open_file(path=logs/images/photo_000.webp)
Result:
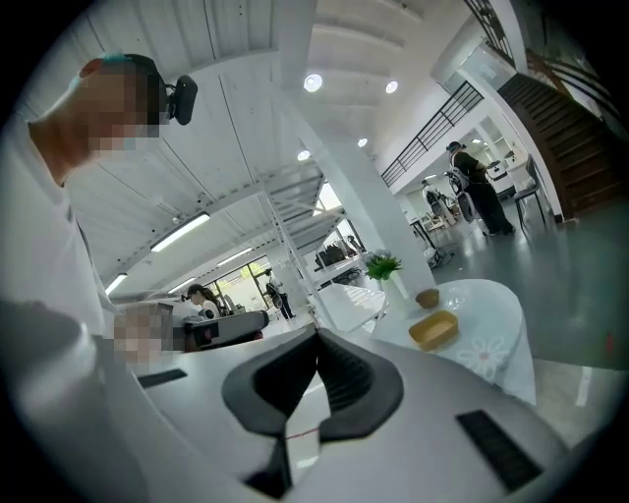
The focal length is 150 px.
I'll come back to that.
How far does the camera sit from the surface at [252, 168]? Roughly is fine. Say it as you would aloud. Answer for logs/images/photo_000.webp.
six feet
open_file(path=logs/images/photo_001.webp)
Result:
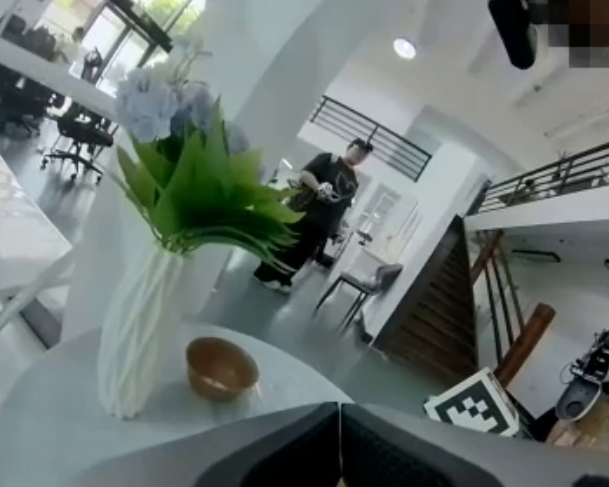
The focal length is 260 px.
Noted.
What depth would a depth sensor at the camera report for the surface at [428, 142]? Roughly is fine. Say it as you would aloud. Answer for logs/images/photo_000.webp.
twelve feet
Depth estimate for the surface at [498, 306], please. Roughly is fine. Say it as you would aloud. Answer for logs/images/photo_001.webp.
nine feet
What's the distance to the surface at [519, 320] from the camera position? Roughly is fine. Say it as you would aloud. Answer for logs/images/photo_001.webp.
eight feet
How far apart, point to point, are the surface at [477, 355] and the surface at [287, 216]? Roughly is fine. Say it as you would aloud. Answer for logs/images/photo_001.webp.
eleven feet
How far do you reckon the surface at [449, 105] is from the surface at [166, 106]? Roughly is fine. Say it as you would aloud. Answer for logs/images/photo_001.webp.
twenty-one feet
